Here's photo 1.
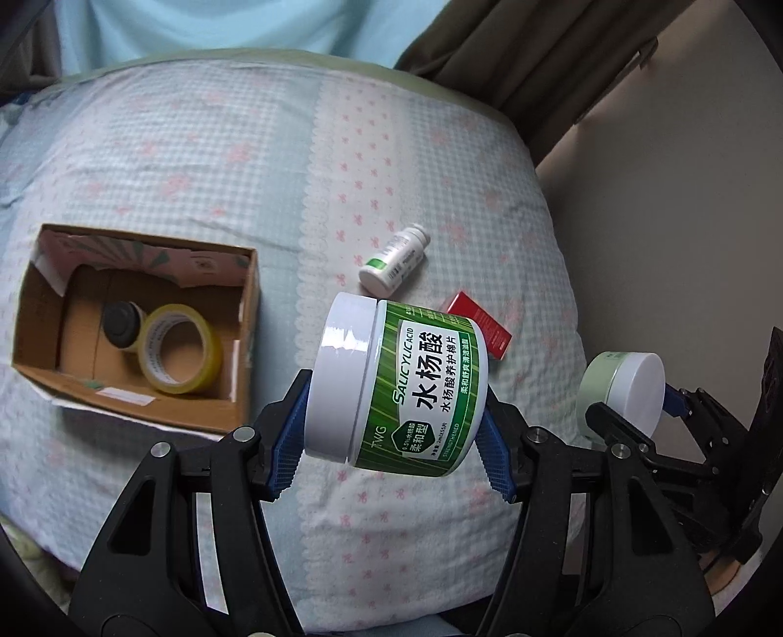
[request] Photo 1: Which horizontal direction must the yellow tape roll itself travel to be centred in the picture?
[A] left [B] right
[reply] B
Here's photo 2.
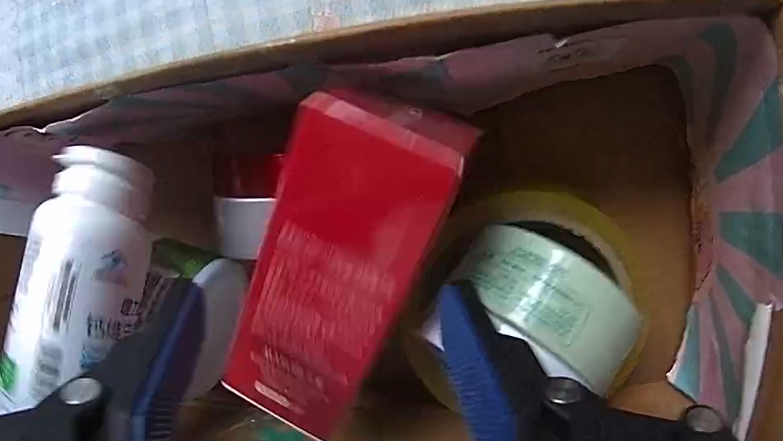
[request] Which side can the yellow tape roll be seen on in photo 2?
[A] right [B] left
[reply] A
